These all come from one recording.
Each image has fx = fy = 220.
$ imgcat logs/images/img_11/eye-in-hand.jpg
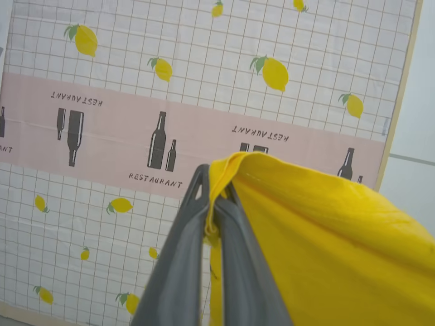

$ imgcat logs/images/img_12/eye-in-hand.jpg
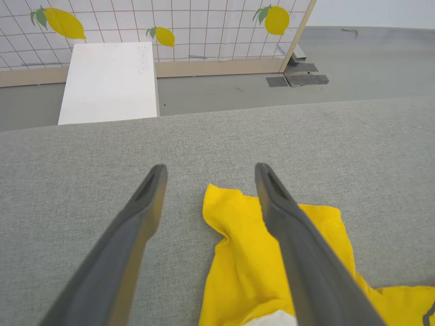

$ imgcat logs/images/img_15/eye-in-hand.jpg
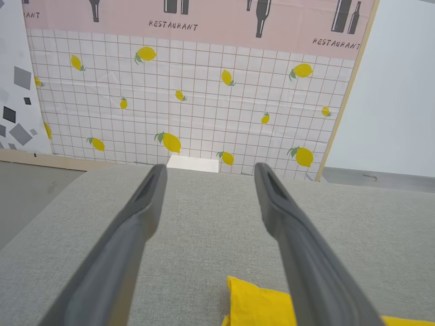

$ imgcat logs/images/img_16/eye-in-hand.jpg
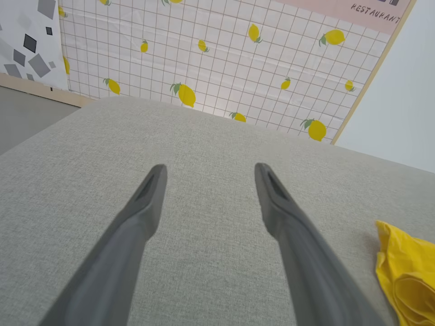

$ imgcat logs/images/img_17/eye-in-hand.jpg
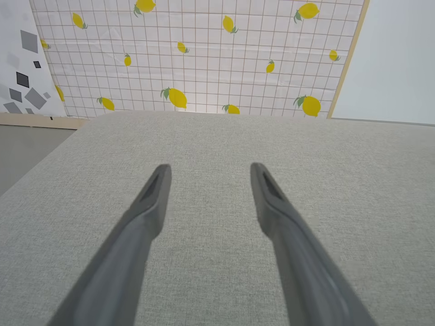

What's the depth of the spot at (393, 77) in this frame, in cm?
~107.0 cm

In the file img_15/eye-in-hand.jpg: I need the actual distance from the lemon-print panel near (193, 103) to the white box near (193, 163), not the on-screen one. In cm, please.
~25.1 cm

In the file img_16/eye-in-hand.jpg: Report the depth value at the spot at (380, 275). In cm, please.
~22.1 cm

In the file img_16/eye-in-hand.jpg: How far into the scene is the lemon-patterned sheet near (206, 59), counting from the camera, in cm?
~86.4 cm

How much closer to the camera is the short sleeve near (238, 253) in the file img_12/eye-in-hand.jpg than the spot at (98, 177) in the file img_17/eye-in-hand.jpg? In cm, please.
12.2 cm

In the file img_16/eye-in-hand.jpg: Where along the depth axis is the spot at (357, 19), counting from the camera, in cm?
~75.2 cm

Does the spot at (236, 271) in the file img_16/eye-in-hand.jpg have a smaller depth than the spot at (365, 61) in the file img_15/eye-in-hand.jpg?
yep

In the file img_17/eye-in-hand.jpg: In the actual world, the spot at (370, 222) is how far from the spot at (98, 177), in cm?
~34.1 cm

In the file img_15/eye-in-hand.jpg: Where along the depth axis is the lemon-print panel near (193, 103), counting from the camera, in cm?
~88.8 cm

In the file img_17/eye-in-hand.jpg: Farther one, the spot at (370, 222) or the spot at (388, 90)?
the spot at (388, 90)

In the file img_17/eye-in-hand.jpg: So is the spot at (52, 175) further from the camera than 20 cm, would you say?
yep

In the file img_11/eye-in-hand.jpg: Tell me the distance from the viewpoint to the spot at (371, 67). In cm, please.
~67.3 cm

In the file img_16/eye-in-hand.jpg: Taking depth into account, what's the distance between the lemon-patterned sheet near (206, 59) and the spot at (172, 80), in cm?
~17.4 cm

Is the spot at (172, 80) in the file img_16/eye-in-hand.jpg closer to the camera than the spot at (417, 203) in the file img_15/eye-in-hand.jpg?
nope

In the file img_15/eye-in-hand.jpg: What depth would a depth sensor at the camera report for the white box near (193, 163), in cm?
~95.5 cm

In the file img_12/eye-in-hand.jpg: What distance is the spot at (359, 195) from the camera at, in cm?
~22.4 cm

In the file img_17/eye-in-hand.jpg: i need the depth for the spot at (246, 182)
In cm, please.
~29.3 cm

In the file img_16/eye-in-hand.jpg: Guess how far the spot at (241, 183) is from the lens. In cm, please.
~28.7 cm

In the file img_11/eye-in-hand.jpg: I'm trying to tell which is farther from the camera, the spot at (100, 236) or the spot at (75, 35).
the spot at (100, 236)

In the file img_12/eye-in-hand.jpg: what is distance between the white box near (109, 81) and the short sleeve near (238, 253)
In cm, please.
~54.1 cm

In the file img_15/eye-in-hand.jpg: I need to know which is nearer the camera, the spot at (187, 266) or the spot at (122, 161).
the spot at (187, 266)

